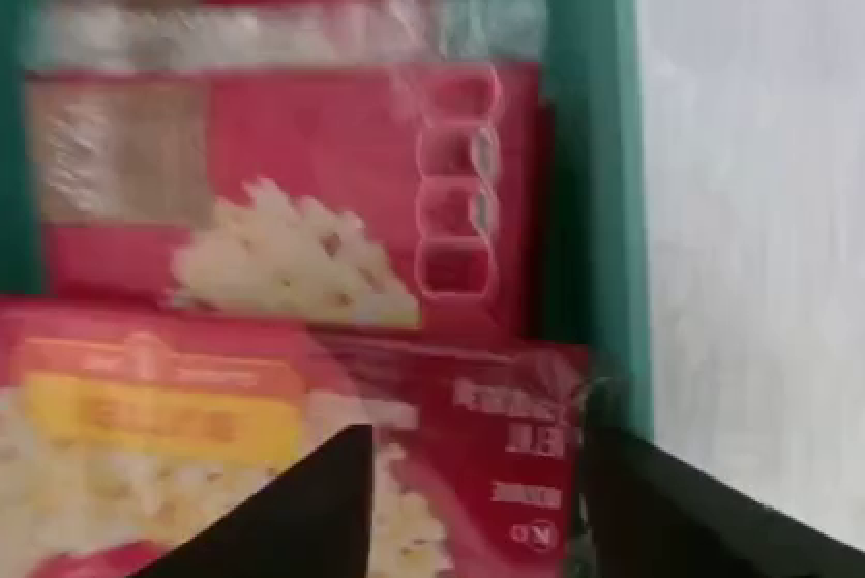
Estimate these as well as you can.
In the approach direction, what's the distance between the fingertips and the popcorn bag at 267,189?
[A] 1.8 inches
[B] 1.0 inches
[C] 6.2 inches
[D] 3.4 inches

B

Right or left: which way to slide the gripper toward the popcorn bag at 267,189?
[A] left
[B] right

A

What vertical offset, in the gripper frame, lies between the popcorn bag at 267,189 and the gripper's approach axis?
[A] down 1.6 inches
[B] up 1.6 inches

B

